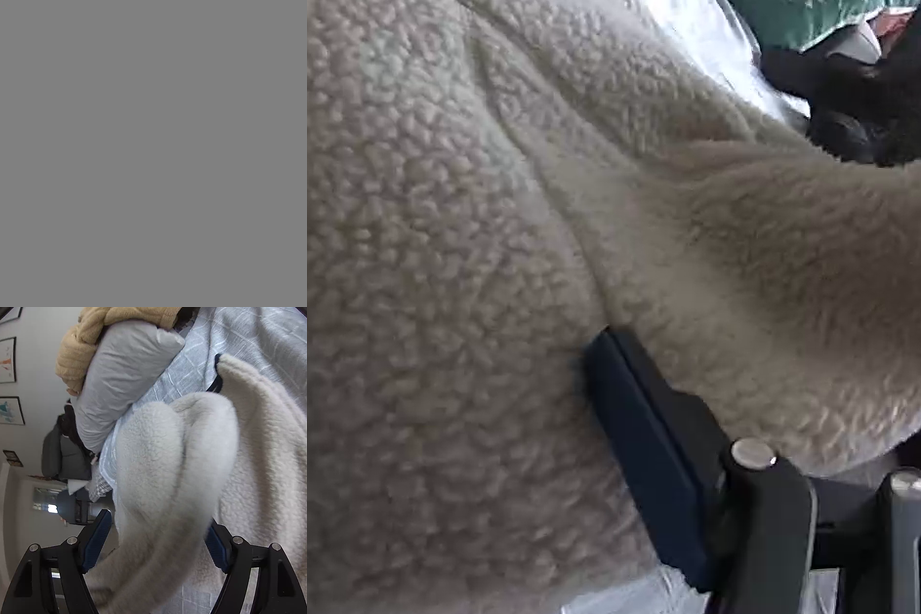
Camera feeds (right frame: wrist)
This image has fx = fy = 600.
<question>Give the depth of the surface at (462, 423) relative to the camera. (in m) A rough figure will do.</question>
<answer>0.11m</answer>
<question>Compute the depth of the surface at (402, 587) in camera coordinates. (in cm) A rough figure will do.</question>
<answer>10cm</answer>
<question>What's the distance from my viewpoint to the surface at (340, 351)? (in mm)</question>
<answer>106mm</answer>
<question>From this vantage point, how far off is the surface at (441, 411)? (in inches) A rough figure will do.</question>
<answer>4in</answer>
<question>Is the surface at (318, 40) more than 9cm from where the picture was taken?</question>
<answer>Yes</answer>
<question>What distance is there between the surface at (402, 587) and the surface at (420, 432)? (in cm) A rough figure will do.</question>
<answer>3cm</answer>
